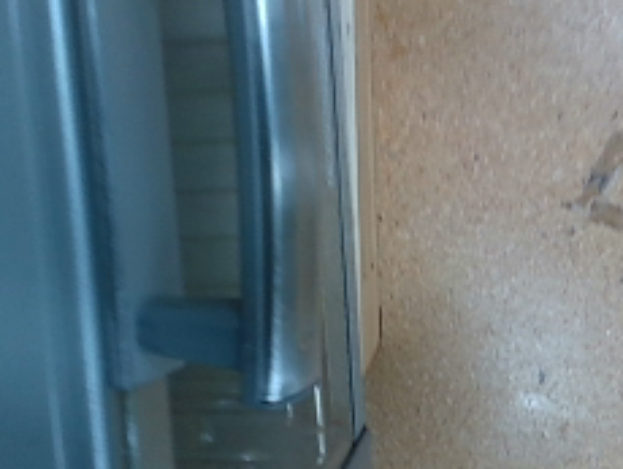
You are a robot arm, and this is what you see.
Prompt: Out of the spot at (x=472, y=299) and the spot at (x=209, y=145), which is closer in?
Response: the spot at (x=209, y=145)

Prompt: The spot at (x=312, y=413) and the spot at (x=63, y=323): which one is nearer to the camera?
Response: the spot at (x=63, y=323)

Prompt: Give me the depth of the spot at (x=334, y=9).
Response: around 0.344 m

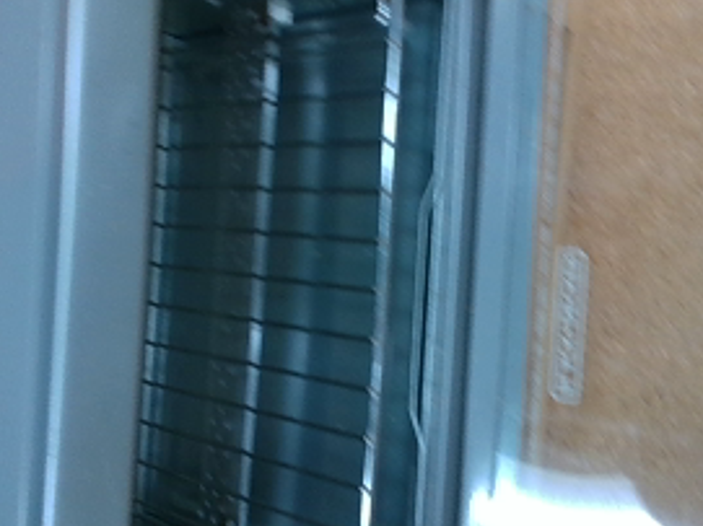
Prompt: Out of the spot at (x=151, y=511) and the spot at (x=315, y=146), which is closer in?
Response: the spot at (x=315, y=146)

Prompt: The spot at (x=125, y=472) and the spot at (x=185, y=63): which one is nearer to the camera?
Response: the spot at (x=125, y=472)

Prompt: Give me the depth of the spot at (x=11, y=330).
Response: around 0.231 m

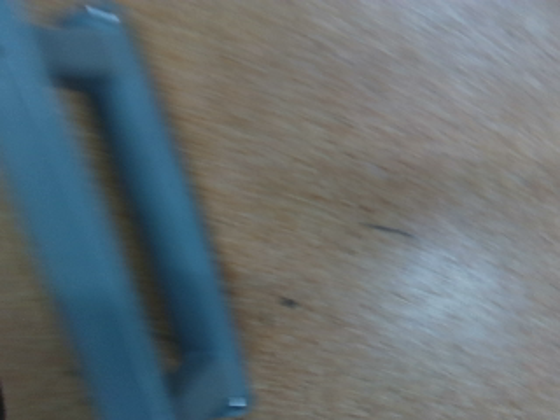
Prompt: Give me the depth of the spot at (x=177, y=130).
Response: around 0.184 m

